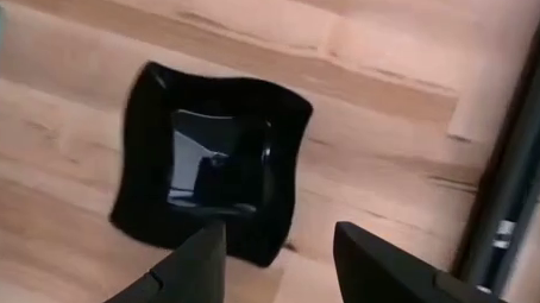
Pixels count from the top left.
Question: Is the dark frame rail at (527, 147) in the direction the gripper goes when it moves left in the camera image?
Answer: no

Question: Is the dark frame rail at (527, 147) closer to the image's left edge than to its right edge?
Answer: no

